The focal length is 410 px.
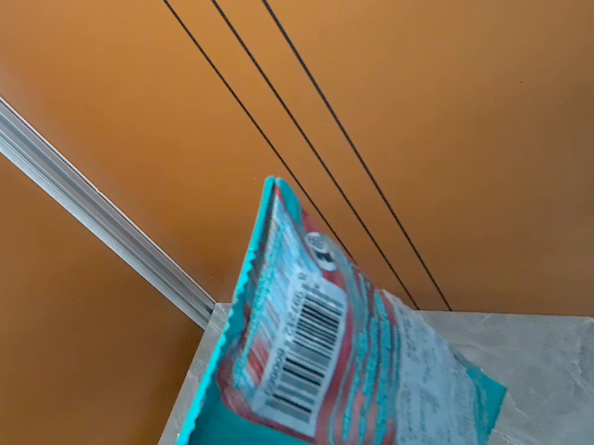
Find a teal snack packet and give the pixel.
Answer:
(344,391)

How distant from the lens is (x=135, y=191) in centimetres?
56.4

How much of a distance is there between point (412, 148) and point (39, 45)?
0.39 metres

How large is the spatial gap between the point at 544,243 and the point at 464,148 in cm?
12.4

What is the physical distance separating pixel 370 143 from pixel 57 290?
472mm

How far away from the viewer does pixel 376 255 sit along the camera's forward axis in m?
0.52

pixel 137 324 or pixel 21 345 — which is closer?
pixel 21 345

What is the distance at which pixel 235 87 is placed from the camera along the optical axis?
38.8 centimetres

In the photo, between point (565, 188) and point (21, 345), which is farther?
point (21, 345)

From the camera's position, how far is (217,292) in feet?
2.43

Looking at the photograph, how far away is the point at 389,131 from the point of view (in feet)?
1.27

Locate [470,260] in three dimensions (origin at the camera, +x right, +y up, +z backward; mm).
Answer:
(164, -38, -488)

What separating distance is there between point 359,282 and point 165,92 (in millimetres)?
345

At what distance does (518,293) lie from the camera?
1.663 feet

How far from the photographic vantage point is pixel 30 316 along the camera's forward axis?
513mm

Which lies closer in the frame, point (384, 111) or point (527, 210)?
point (384, 111)

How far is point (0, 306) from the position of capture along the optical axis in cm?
47.8

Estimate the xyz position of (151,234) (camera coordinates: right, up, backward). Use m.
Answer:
(-0.241, -0.018, -0.650)
